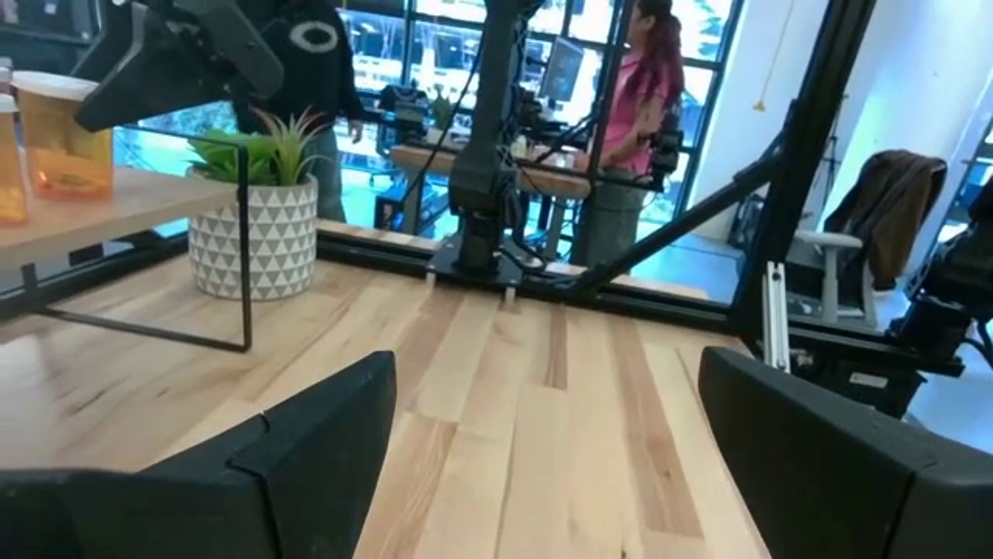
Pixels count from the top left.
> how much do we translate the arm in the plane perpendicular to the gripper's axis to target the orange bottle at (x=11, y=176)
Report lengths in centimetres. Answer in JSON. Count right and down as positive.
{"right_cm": -25.1, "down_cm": -2.2}
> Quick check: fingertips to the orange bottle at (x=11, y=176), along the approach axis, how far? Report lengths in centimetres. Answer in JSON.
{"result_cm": 15.1}
